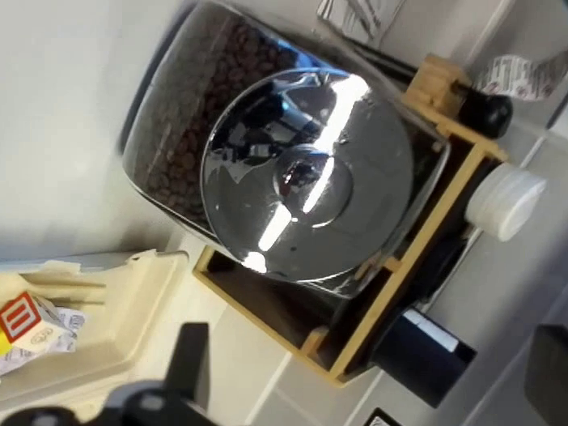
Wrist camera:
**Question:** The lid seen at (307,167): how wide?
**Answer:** About 5.0 in

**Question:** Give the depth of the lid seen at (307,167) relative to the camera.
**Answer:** About 14.0 in

